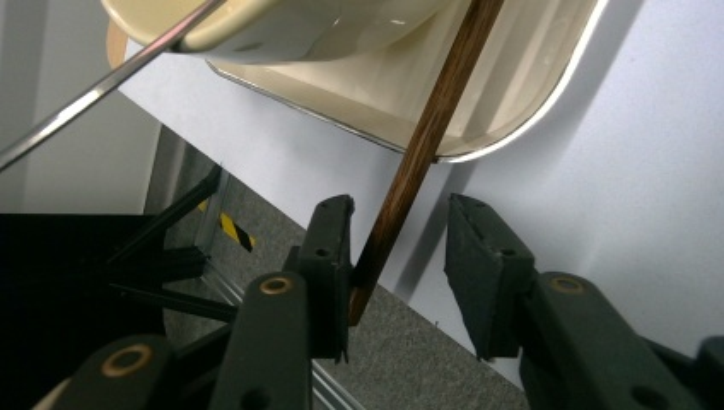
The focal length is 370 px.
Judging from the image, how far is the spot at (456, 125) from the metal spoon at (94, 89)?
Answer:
Approximately 8.5 cm.
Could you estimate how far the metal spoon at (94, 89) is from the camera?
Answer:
Its depth is about 6.3 cm.
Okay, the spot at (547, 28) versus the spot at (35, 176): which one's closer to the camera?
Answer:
the spot at (547, 28)
